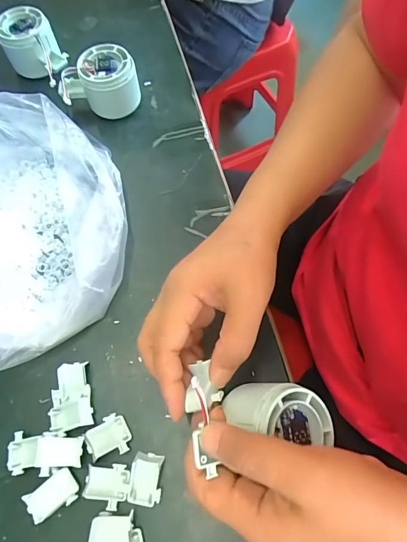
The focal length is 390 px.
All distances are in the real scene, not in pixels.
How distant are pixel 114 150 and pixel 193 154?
0.08 metres

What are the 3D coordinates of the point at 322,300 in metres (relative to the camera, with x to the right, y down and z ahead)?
(0.118, 0.029, 0.387)

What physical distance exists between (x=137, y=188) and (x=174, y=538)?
29.7 cm

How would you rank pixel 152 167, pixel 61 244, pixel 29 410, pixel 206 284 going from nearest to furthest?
pixel 206 284, pixel 29 410, pixel 61 244, pixel 152 167

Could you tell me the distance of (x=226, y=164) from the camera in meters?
1.12

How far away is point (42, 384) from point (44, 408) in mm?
19

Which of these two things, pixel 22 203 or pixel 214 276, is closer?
pixel 214 276

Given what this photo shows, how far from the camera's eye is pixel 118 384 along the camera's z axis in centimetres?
31.9

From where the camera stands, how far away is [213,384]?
0.26m

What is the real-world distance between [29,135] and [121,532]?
1.152 ft

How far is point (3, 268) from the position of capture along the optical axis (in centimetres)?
35.1

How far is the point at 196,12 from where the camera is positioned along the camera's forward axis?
74.5 centimetres

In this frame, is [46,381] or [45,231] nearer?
[46,381]

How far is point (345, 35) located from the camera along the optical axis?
1.102ft

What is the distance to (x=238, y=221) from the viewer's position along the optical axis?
10.80 inches

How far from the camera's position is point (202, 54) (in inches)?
31.49

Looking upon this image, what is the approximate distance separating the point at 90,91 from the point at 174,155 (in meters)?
0.11

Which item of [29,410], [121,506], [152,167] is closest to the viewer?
[121,506]

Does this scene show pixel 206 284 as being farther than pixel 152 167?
No

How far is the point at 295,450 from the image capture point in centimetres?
20.4

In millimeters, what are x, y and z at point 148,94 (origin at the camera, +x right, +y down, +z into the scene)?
(-63, -203, 450)

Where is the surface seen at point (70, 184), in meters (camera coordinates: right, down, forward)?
(-0.132, -0.086, 0.389)

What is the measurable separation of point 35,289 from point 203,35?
657mm
